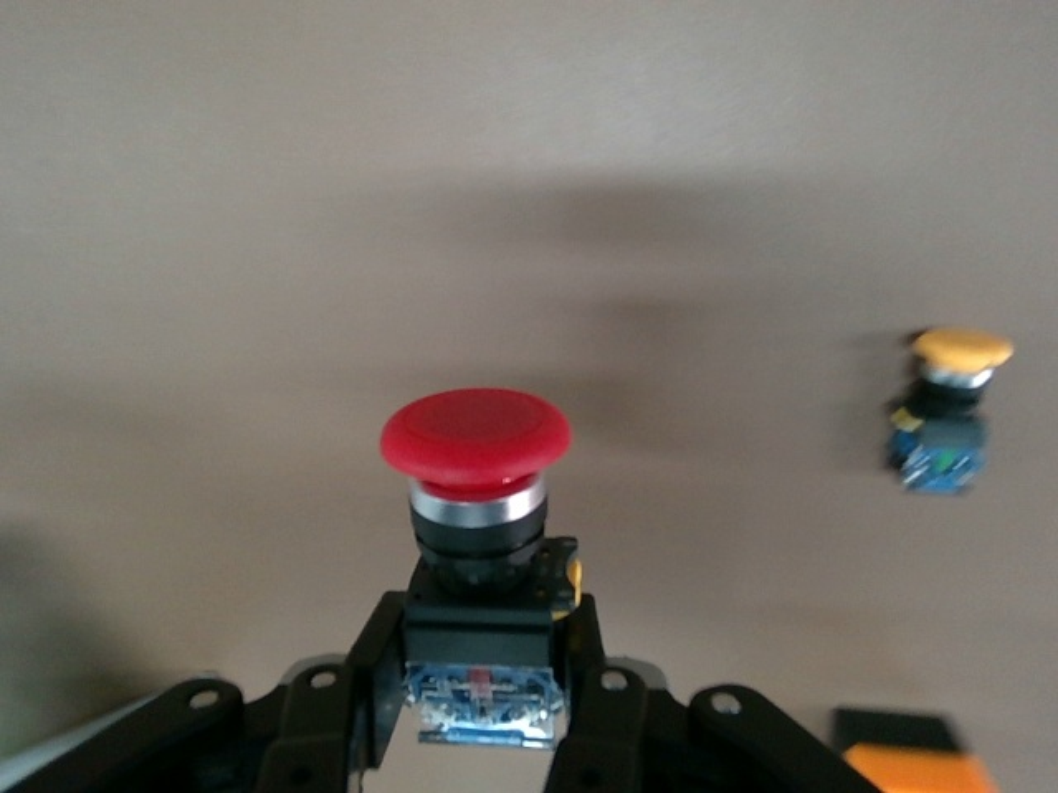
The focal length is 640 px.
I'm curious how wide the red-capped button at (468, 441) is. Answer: About 3.8 cm
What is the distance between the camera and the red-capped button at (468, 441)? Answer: About 12.9 cm
